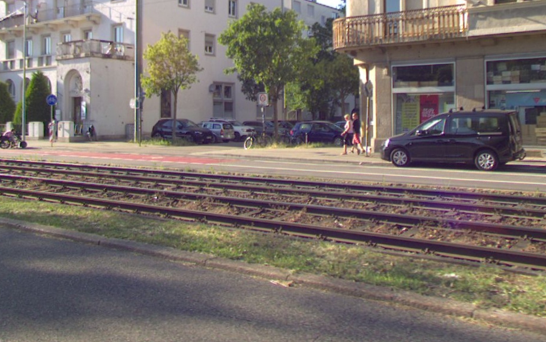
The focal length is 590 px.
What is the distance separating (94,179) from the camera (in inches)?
572

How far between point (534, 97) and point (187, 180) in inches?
571

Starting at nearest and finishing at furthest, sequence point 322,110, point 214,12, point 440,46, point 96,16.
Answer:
1. point 440,46
2. point 96,16
3. point 214,12
4. point 322,110

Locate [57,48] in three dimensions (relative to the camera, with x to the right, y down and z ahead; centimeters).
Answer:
(-1804, -987, 4748)

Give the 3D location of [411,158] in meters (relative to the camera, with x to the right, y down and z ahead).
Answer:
(4.54, -0.45, 20.07)

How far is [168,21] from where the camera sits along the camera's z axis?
44651 millimetres

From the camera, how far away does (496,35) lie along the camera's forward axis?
2207cm

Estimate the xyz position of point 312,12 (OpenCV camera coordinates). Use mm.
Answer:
(4665, -18423, 70041)

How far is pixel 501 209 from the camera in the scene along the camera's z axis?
9.26m

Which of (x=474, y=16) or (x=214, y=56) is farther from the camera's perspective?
(x=214, y=56)

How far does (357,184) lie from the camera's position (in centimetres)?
1324

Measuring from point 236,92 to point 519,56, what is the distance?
32.5 metres

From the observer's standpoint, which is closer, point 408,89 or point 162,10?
point 408,89

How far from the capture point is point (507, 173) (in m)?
17.8

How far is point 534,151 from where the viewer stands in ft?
72.8

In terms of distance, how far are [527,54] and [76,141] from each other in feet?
90.5

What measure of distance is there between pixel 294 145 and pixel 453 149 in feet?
47.5

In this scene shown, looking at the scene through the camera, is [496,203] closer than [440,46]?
Yes

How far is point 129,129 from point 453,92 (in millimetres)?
24990

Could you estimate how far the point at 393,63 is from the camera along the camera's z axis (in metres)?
24.8

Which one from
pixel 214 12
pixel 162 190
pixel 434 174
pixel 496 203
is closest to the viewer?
pixel 496 203

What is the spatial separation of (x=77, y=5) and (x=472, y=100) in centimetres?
3388

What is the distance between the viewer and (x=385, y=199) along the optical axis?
10368mm
